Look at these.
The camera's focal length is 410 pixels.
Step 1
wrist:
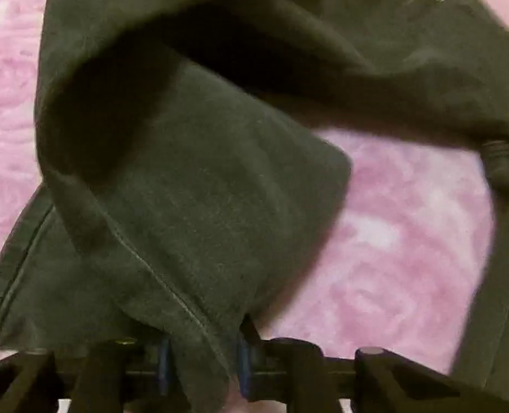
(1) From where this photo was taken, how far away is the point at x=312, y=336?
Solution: 6.8in
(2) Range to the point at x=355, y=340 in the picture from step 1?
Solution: 6.9in
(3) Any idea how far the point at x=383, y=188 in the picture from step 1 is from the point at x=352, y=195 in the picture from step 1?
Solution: 0.9in
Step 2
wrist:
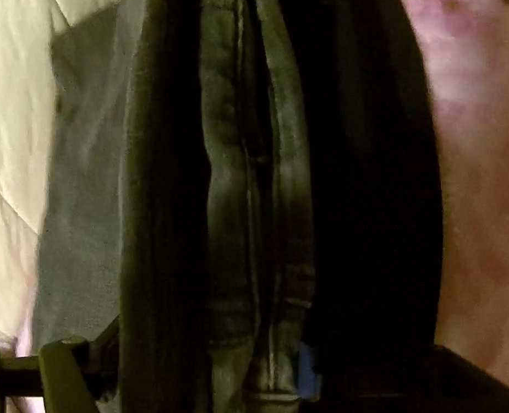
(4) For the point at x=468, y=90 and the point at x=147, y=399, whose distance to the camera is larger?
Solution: the point at x=468, y=90
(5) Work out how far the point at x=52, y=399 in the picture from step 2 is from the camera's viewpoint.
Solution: 2.7in
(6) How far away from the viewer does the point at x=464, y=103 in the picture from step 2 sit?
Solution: 6.2in
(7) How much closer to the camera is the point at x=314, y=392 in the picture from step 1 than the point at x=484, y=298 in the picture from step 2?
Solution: 2.6in
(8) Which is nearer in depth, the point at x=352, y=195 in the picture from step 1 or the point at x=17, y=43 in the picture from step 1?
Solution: the point at x=352, y=195 in the picture from step 1
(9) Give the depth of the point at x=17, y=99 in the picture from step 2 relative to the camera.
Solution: 13.0in
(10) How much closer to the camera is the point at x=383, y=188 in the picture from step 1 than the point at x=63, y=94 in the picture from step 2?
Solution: 2.7in
